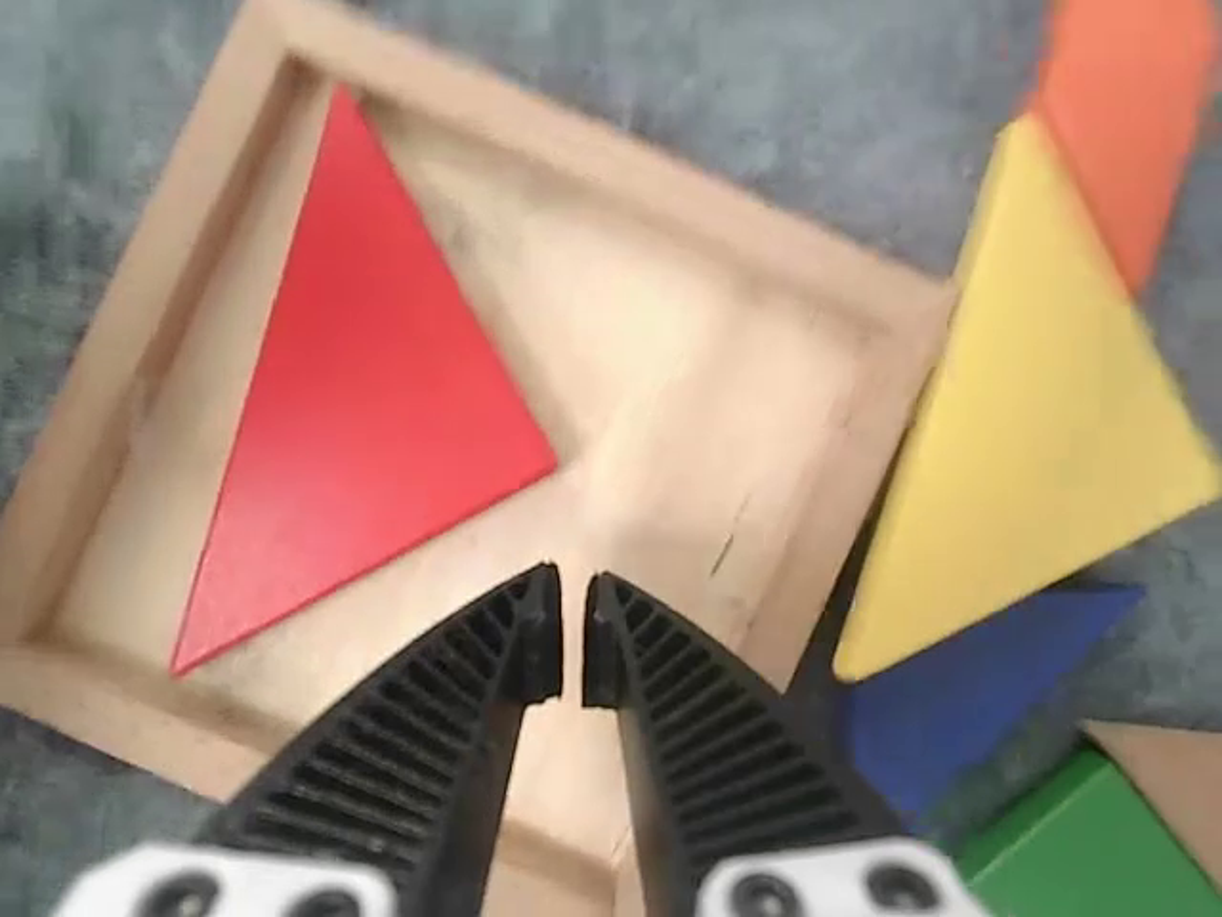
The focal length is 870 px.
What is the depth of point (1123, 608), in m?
0.141
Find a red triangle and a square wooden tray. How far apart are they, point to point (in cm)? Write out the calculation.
Red triangle: at (365, 409), depth: about 14.4 cm
Square wooden tray: at (854, 440), depth: about 14.1 cm
Gap in the image plane: about 8.1 cm
Depth gap = 14.4 - 14.1 = 0.3 cm
Straight-line distance = sqrt(gap in the image plane^2 + depth gap^2) = sqrt(8.1^2 + 0.3^2) = 8.1 cm
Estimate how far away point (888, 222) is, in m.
0.151
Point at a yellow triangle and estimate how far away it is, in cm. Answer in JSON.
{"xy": [1051, 430], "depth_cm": 13.9}
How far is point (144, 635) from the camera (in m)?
0.146
